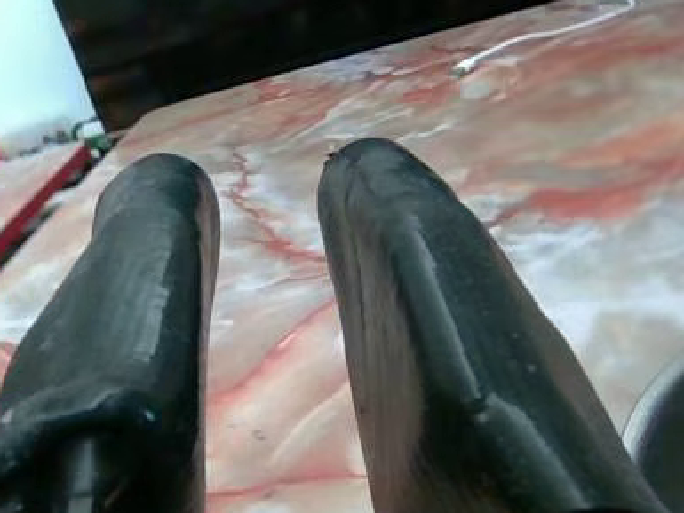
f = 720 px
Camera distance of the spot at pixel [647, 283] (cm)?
31.9
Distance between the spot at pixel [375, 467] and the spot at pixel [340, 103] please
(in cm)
63.4
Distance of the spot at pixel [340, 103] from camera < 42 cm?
No
